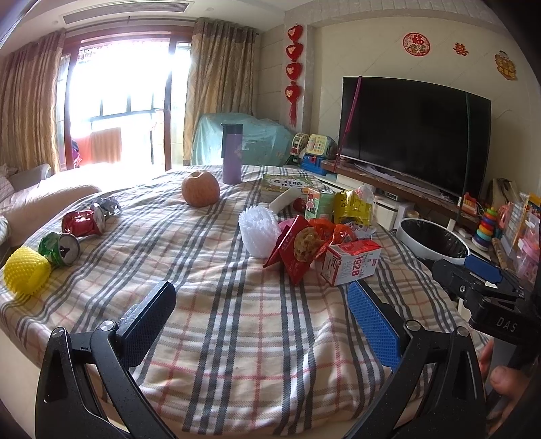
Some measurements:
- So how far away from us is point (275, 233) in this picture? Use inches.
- Approx. 11.2 in
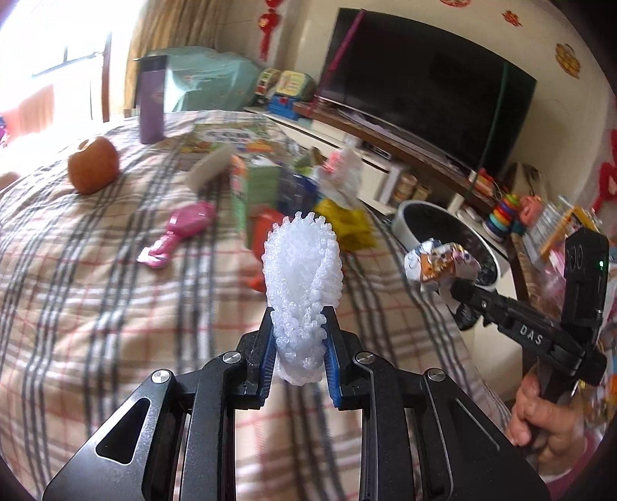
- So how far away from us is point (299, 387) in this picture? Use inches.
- Approx. 6.0 in
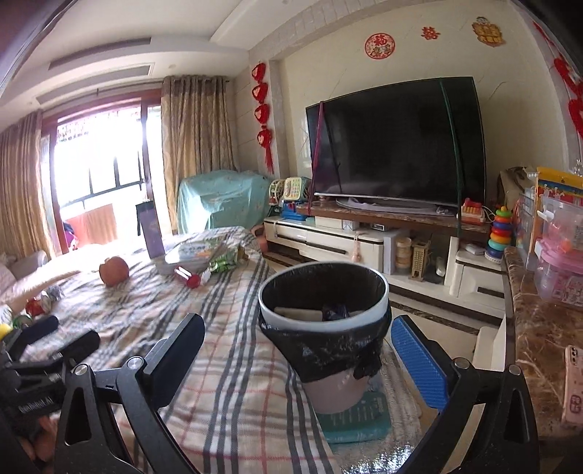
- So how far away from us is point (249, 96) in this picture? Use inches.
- Approx. 89.6 in
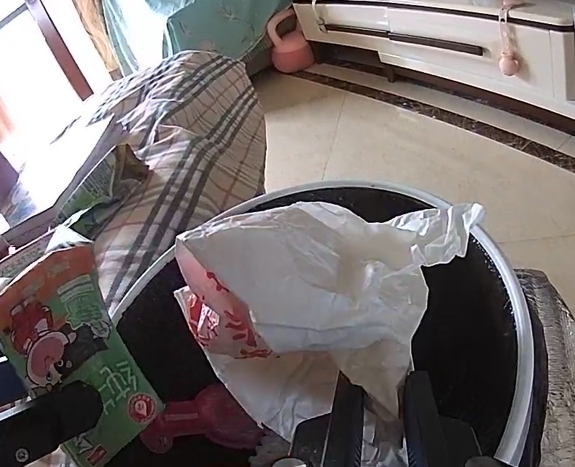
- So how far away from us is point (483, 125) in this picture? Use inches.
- Approx. 41.8 in
